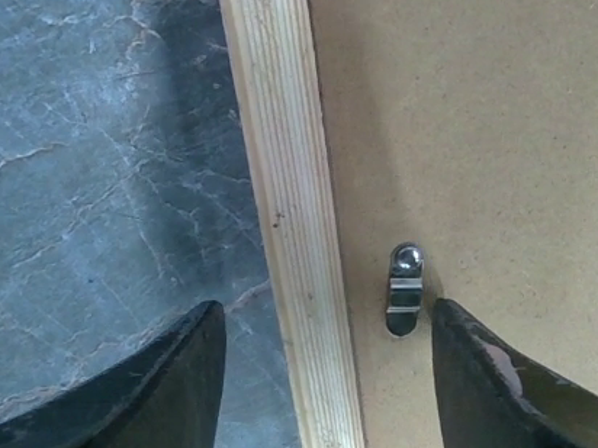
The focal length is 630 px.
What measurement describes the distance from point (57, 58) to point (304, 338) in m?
0.079

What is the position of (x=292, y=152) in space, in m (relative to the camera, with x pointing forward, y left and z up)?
(0.128, 0.001, 0.014)

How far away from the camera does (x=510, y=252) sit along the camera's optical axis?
15.3 cm

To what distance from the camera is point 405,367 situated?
166 millimetres

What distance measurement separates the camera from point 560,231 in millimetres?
151

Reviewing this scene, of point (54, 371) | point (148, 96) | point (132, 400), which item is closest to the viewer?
point (132, 400)

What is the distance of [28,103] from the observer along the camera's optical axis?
137 mm

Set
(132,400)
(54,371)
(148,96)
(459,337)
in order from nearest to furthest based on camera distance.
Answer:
(132,400)
(459,337)
(148,96)
(54,371)

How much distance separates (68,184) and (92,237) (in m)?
0.013

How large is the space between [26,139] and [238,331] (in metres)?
0.067

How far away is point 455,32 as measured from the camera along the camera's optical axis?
13.1 cm

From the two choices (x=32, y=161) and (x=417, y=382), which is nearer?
(x=32, y=161)

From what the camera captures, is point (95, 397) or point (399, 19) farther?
point (399, 19)

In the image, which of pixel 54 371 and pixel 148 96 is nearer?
pixel 148 96

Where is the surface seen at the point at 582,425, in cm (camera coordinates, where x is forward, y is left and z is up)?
(7.5, -3.5, -2.5)

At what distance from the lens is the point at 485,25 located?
131mm

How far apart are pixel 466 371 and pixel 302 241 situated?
44 mm

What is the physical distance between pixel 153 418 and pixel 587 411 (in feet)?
0.199

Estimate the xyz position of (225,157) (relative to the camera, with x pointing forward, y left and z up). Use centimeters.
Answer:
(14.3, 1.6, 1.5)

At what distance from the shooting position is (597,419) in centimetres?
7.7

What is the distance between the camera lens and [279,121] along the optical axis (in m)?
0.125

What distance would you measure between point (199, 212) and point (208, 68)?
0.109 ft

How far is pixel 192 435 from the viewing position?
0.116 metres
